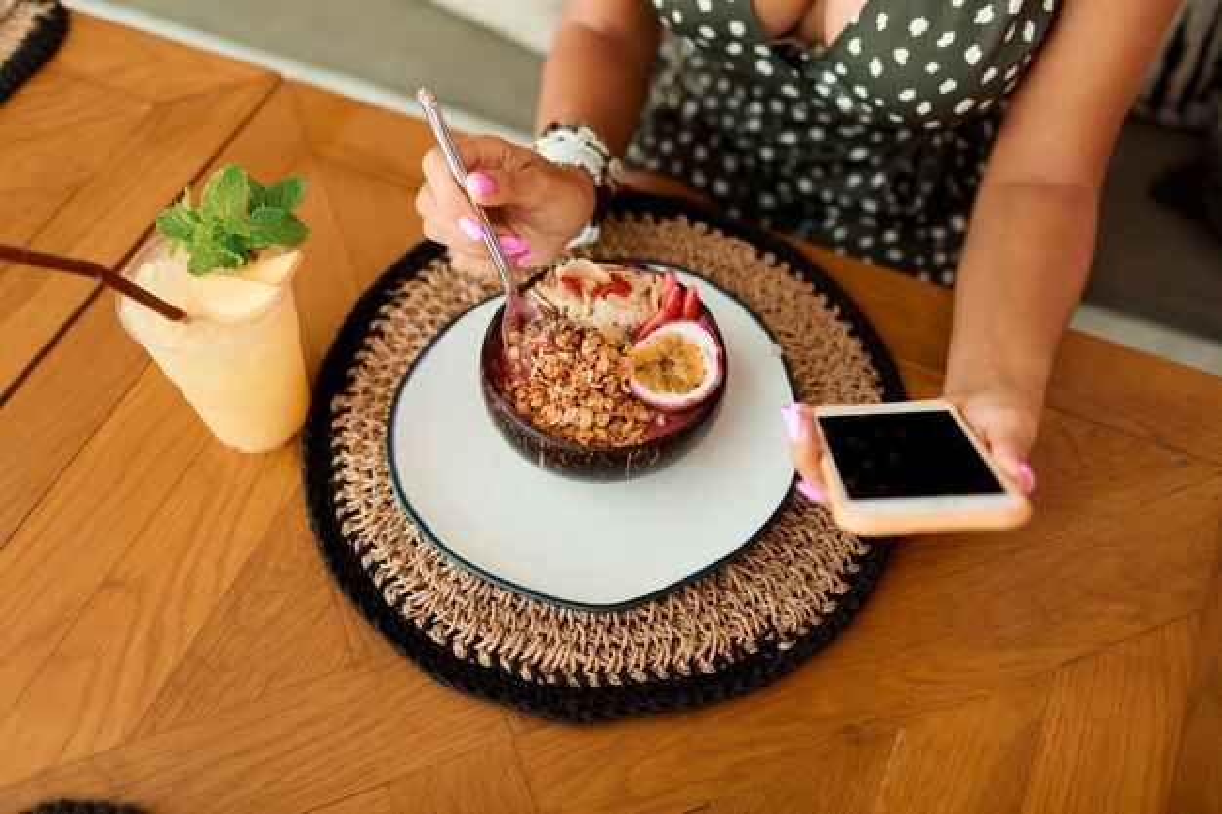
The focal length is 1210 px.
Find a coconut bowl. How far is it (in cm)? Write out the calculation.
Pixel: (588, 453)
Edges: (488, 410), (701, 440)
Apparent span = sqrt((701 - 488)^2 + (440 - 410)^2) = 215 px
Real span ≈ 12.4 cm
Depth = focal length * real span / apparent span = 1210 * 12.4 / 215 = 69.8 cm
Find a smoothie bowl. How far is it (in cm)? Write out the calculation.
Pixel: (606, 371)
Edges: (483, 395), (723, 346)
Apparent span = sqrt((723 - 483)^2 + (395 - 346)^2) = 245 px
Real span ≈ 14.6 cm
Depth = focal length * real span / apparent span = 1210 * 14.6 / 245 = 72.1 cm
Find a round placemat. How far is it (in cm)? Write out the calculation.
Pixel: (572, 641)
Edges: (315, 524), (900, 395)
Apparent span = sqrt((900 - 315)^2 + (524 - 395)^2) = 599 px
Real span ≈ 36.0 cm
Depth = focal length * real span / apparent span = 1210 * 36.0 / 599 = 72.7 cm
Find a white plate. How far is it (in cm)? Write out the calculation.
Pixel: (592, 514)
Edges: (393, 479), (791, 475)
Apparent span = sqrt((791 - 393)^2 + (479 - 475)^2) = 398 px
Real span ≈ 24.2 cm
Depth = focal length * real span / apparent span = 1210 * 24.2 / 398 = 73.6 cm
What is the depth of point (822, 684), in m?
0.70
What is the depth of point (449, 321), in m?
0.81
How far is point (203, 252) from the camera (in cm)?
67.8
